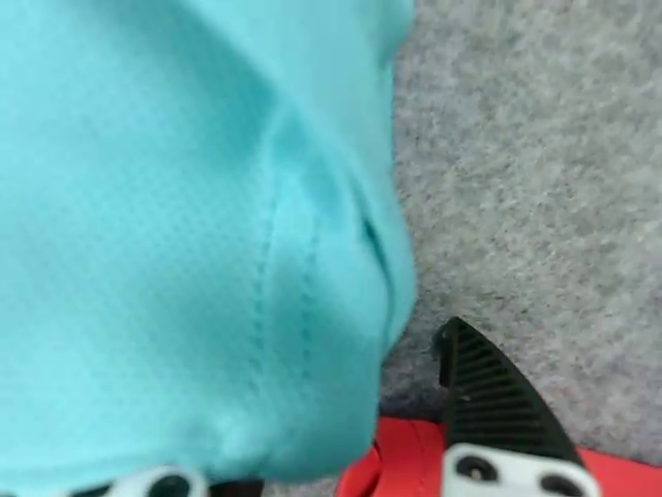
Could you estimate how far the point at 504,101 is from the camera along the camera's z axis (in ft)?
0.337

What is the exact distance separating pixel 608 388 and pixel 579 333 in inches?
0.78

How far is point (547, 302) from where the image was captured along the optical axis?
0.386ft

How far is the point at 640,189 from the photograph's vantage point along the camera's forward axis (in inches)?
4.29

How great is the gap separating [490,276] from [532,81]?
4.5 cm

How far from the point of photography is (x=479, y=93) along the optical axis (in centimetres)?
10.2

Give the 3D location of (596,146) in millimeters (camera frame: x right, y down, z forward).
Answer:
(62, -22, 106)

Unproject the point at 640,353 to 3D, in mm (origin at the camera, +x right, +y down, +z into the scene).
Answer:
(83, 28, 123)

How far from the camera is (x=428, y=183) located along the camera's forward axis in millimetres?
108

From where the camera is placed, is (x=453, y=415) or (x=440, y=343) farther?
(x=440, y=343)

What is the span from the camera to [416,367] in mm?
124

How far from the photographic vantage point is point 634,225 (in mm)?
111

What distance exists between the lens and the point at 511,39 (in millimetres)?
99

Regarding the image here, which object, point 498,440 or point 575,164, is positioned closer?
point 498,440

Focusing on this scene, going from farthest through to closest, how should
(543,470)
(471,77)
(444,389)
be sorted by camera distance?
(444,389)
(471,77)
(543,470)

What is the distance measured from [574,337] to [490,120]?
0.197ft

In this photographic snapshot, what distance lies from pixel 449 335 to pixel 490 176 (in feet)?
0.124

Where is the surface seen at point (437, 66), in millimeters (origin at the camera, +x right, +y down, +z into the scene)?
(25, -38, 100)

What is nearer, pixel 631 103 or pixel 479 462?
pixel 479 462

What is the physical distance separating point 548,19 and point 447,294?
64 millimetres

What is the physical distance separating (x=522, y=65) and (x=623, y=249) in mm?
51

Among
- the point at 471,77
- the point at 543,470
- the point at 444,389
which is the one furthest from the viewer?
the point at 444,389

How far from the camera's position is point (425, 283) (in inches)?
4.56
